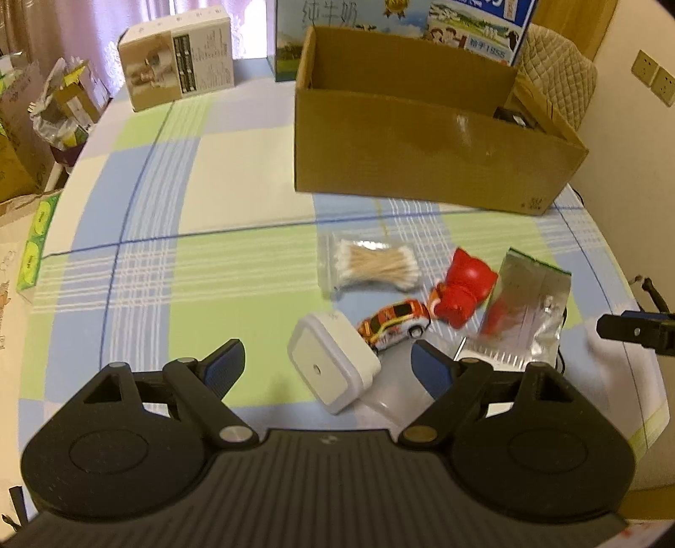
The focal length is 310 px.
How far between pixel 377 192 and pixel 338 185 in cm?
4.4

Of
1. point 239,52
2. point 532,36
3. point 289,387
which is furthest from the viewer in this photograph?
point 239,52

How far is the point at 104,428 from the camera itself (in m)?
0.051

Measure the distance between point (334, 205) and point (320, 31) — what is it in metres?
0.249

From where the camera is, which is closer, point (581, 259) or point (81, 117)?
point (581, 259)

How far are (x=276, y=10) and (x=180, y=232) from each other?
36.0 centimetres

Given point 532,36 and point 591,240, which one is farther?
point 532,36

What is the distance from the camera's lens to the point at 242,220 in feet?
1.016

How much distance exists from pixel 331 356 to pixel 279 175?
23.2 centimetres

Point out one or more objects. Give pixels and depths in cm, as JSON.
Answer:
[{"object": "checked tablecloth", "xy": [169, 261], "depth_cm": 27.7}, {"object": "white adapter", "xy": [333, 369], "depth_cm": 18.9}]

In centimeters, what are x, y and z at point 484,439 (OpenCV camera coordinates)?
(3.3, 3.6, 5.4)

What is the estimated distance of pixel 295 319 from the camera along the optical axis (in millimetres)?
261

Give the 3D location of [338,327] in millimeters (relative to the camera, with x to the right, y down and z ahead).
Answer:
(6, 38, 197)

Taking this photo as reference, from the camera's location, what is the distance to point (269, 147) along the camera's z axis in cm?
37.1

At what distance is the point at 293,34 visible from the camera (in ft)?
1.284

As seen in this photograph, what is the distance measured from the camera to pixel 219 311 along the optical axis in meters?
0.258

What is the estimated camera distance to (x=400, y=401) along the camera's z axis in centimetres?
22.9

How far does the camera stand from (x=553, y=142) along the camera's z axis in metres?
0.247
